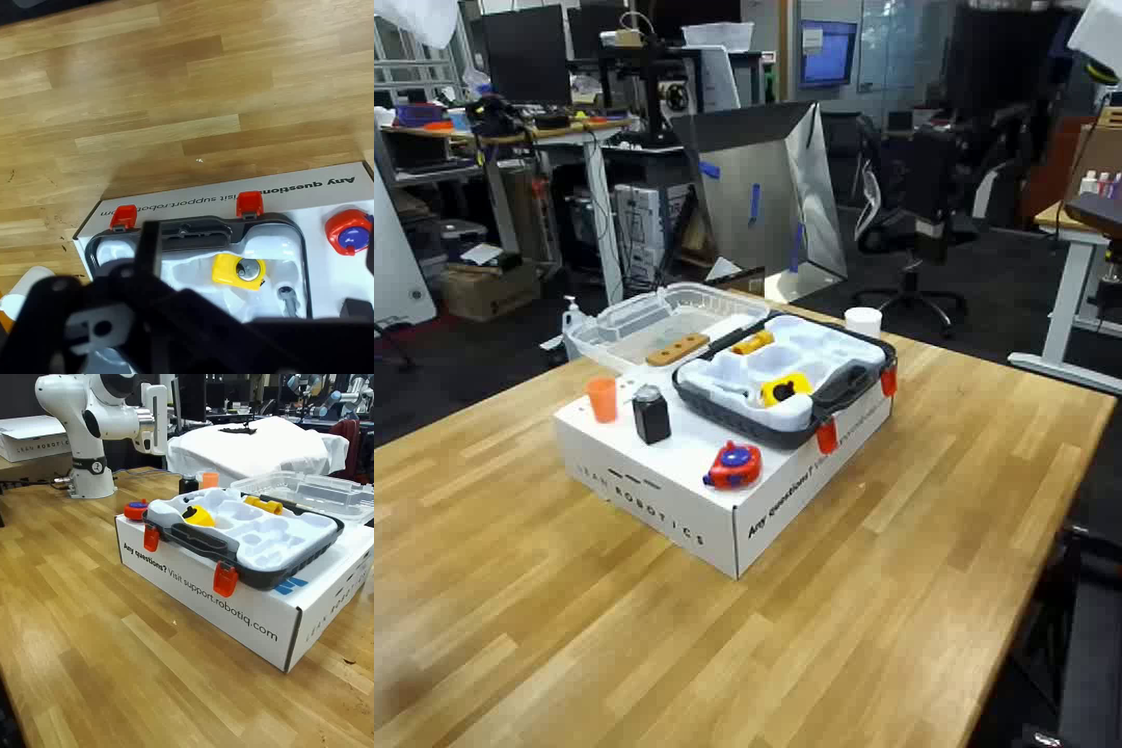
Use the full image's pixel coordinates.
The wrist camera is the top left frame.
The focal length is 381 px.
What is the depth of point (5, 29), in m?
0.54
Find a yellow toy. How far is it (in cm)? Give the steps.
Pixel: (224, 270)
Opposite edges: (211, 266), (264, 276)
Size in the image = sqrt((264 - 211)^2 + (276 - 266)^2) = 54 px
Actual size ≈ 6.7 cm
Depth = focal length * actual size / size in the image = 381 * 6.7 / 54 = 47.3 cm
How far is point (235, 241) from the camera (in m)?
0.46
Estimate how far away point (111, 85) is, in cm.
55.1
